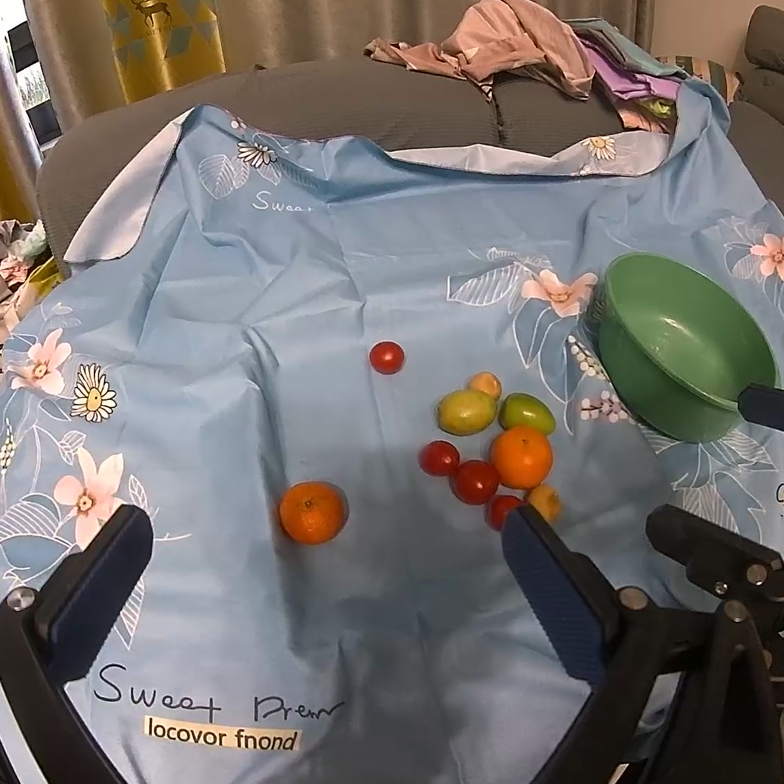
Which object, the small orange fruit located at (313, 509) or the light blue flowered cloth located at (370, 678), has more distance to the camera? Reply in plain English.
Comparing how far the small orange fruit located at (313, 509) and the light blue flowered cloth located at (370, 678) are from the camera, the farther is the small orange fruit.

I'm about to grab the small orange fruit located at (313, 509). How wide is it? Reply in plain English.
The real width of the small orange fruit located at (313, 509) is roughly 4.2 cm.

